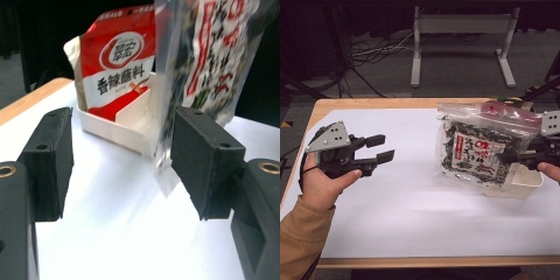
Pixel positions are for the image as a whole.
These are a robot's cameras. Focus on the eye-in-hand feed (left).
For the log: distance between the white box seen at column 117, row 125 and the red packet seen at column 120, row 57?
roughly 114 mm
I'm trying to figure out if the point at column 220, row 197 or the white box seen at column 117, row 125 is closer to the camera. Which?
the point at column 220, row 197
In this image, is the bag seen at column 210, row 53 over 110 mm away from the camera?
yes
